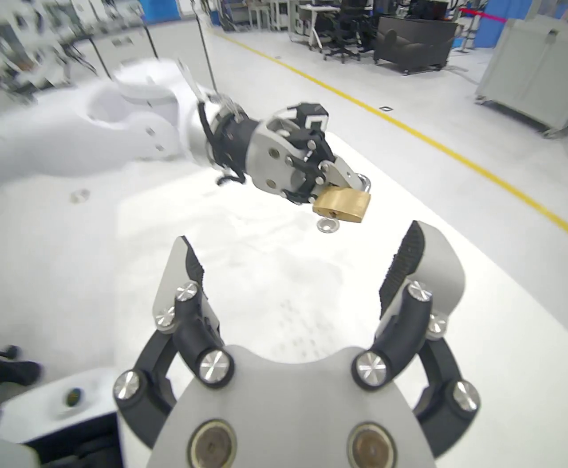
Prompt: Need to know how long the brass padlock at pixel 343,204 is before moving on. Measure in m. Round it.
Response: 0.05 meters

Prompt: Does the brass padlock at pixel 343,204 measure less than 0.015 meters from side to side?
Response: No

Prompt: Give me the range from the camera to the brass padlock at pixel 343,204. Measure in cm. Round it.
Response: 19 centimeters

